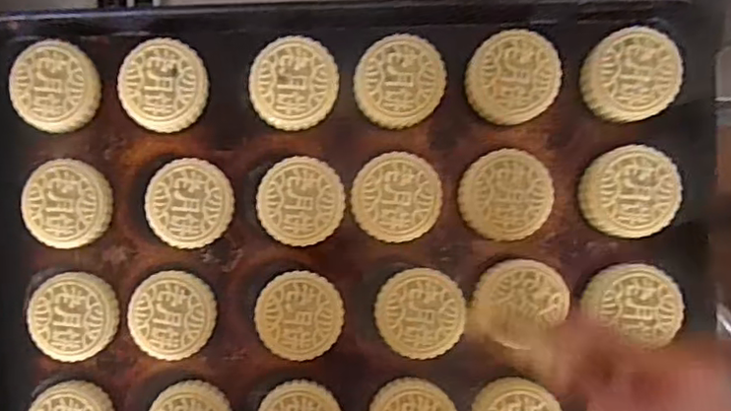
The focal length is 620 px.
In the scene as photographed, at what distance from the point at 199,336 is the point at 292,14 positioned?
0.917ft

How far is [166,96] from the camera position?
1.631 ft

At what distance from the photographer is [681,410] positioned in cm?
39.8

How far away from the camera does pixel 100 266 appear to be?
0.51 m

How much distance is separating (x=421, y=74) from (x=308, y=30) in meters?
0.10

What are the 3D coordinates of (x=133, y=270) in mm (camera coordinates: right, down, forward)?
(-199, 55, 509)

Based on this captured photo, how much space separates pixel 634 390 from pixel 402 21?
338 millimetres

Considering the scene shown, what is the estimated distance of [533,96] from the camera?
1.729 ft

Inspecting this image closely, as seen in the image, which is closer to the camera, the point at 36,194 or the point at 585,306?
the point at 36,194

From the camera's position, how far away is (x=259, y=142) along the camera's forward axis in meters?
0.53

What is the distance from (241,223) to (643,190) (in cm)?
32.5

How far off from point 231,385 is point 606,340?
29.6 cm

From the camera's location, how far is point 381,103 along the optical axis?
1.683 ft

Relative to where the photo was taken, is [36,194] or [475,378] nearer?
[36,194]

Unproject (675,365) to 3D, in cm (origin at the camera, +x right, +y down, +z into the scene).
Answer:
(18.6, 9.8, 40.0)

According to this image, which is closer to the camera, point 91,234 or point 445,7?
point 91,234

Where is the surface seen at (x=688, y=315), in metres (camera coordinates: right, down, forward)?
(0.256, 0.090, 0.533)

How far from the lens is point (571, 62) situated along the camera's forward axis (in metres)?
0.55

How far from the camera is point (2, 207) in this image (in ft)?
1.63

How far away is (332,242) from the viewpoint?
51.8cm

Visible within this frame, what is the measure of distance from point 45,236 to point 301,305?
0.22 meters
